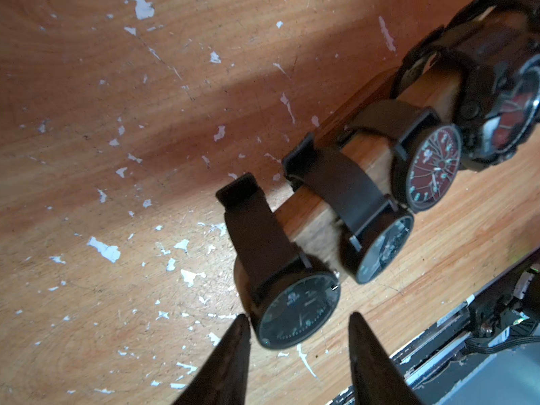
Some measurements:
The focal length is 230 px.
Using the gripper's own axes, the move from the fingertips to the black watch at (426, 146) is 5.6 centimeters to the right, 6.1 centimeters up and 3.5 centimeters forward.
